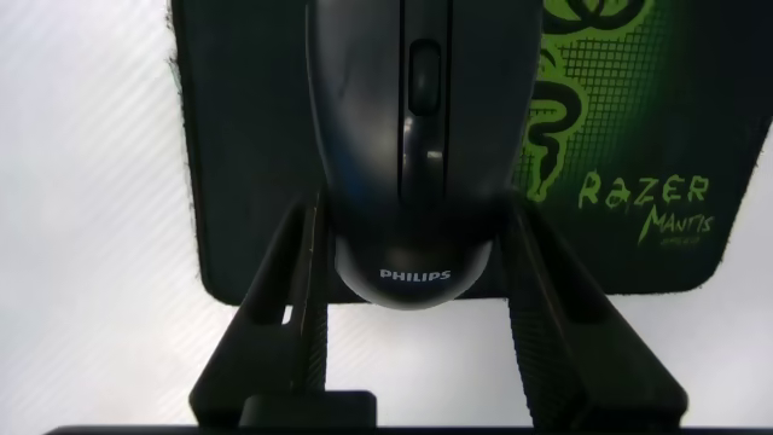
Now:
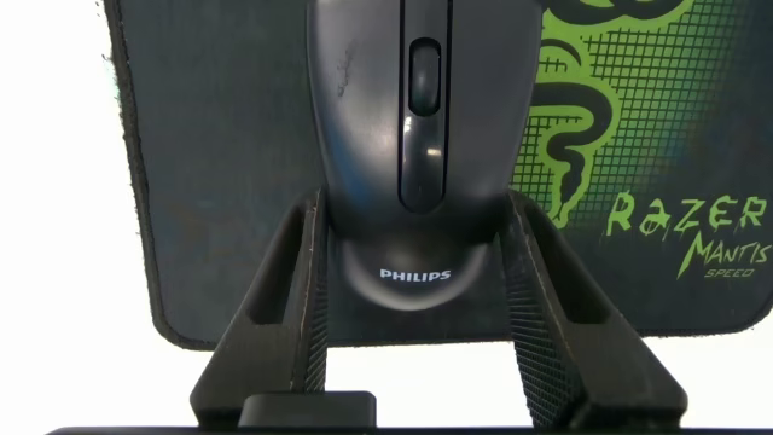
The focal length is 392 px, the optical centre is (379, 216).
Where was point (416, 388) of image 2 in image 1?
[419, 339]
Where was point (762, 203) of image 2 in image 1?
[705, 181]
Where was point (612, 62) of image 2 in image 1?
[581, 64]
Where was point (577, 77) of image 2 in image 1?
[553, 77]
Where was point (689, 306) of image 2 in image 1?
[647, 268]
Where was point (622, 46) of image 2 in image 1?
[589, 52]
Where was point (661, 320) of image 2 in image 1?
[625, 282]
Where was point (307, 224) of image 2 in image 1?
on the gripper
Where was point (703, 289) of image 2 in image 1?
[660, 255]
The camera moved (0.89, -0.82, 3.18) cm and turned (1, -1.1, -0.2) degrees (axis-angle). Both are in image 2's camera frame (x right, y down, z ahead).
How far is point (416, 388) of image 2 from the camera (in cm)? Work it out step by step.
In image 1: (419, 339)
Lens distortion: small
Corrected for the turn = (419, 339) rotated by (-1, 1.1, 0.2) degrees = (426, 347)
Parallax in y = 347 − 388 = -41 px
Pixels from centre = 347 − 216 = 131 px
Depth = (focal length × move down − pixels from centre × move ahead) ÷ parallax = (392 × (-0.82) − 131 × 3.18) ÷ (-41) = (-321.44 − 416.58) ÷ (-41) = -738.02 ÷ (-41) = 18.0 cm
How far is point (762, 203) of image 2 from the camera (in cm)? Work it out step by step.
In image 1: (705, 181)
Lens distortion: small
Corrected for the turn = (705, 181) rotated by (-1, 1.1, 0.2) degrees = (718, 189)
Parallax in x = 718 − 762 = -44 px
Pixels from centre = 718 − 379 = 339 px
Depth = (focal length × move right − pixels from centre × move ahead) ÷ parallax = (392 × 0.89 − 339 × 3.18) ÷ (-44) = (348.88 − 1078.02) ÷ (-44) = -729.14 ÷ (-44) = 16.6 cm
